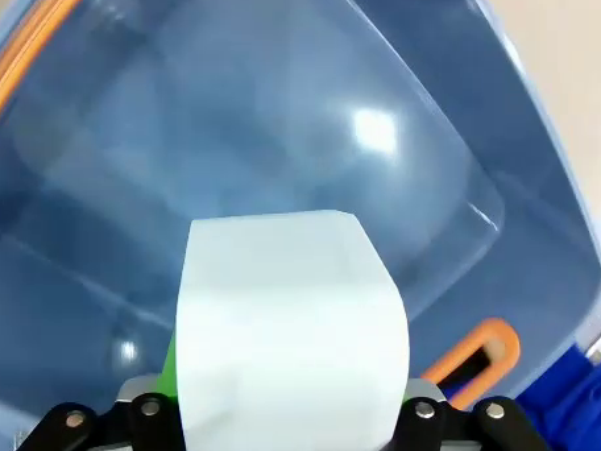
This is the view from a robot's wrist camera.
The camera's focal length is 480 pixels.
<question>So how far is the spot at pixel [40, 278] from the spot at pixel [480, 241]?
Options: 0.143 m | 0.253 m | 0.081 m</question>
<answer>0.253 m</answer>
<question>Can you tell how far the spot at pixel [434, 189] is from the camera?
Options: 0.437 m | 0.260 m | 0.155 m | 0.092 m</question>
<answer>0.260 m</answer>
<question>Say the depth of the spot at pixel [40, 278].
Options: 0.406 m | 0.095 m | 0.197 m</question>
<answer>0.197 m</answer>
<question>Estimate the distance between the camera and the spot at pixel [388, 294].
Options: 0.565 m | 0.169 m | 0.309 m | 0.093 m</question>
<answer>0.093 m</answer>
